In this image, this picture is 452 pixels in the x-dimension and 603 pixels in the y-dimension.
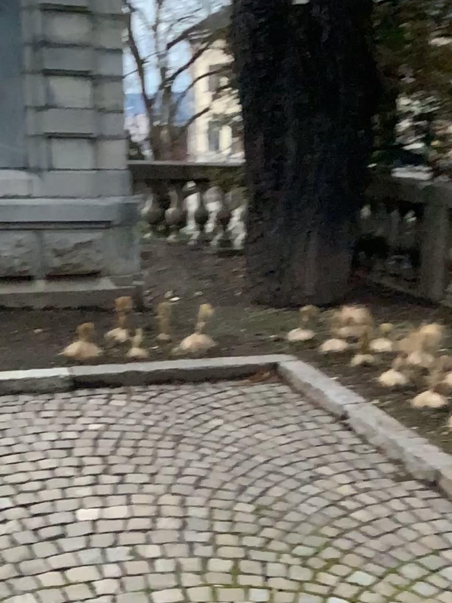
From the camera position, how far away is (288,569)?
10.00 ft

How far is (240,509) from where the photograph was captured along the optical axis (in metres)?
3.51

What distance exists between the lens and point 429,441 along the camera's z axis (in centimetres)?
412

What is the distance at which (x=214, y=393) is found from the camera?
4.93 m

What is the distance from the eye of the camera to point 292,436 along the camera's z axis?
4.31m

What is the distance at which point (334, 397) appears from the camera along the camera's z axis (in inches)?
185

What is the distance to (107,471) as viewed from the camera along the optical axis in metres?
3.84

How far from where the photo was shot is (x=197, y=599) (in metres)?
2.83
